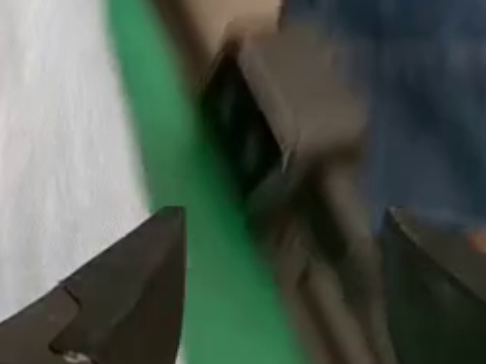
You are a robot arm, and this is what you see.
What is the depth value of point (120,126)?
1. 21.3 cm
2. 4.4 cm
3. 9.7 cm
1

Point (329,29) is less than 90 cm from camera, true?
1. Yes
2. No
1

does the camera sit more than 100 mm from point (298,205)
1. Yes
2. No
1

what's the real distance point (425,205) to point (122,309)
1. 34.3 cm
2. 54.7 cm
1

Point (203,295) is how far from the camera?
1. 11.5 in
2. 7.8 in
2

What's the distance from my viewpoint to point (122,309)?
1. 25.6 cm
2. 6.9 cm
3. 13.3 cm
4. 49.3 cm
2

